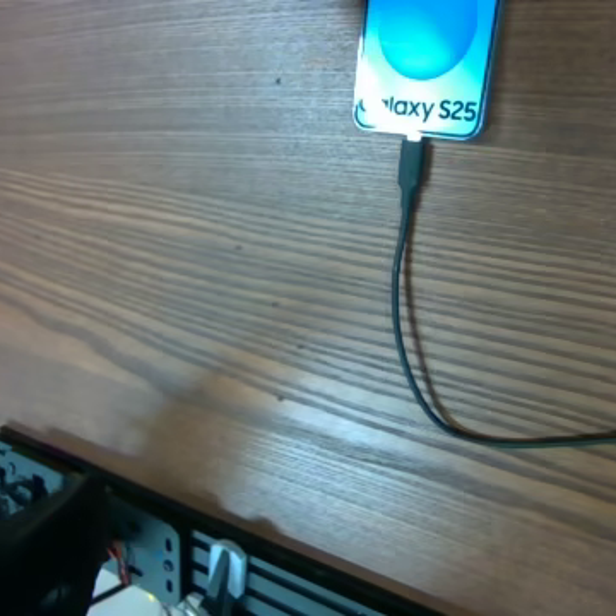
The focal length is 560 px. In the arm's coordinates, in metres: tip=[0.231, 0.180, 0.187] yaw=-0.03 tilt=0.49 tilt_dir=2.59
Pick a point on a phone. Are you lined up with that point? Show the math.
Phone: pixel (428, 36)
Spot straight below the gripper: (547, 308)
Gap right in the image ≈ -0.062 m
Gap up in the image ≈ 0.128 m
Image right, in the arm's axes = (cos(yaw), sin(yaw)) = (cos(-0.03), sin(-0.03)) = (1.000, -0.030)
Image up, in the arm's axes = (-sin(yaw), cos(yaw)) = (0.030, 1.000)
Move = gap right × image right + gap up × image up = -0.062 × (1.000, -0.030) + 0.128 × (0.030, 1.000) = (-0.058, 0.130) m
Goal = tip + move = (0.231, 0.180) + (-0.058, 0.130) = (0.173, 0.310) m
Length of the move = √((-0.058)² + 0.130²) = 0.142 m
Lined up (within 0.02 m)? 0.142 ≥ 0.02, so no
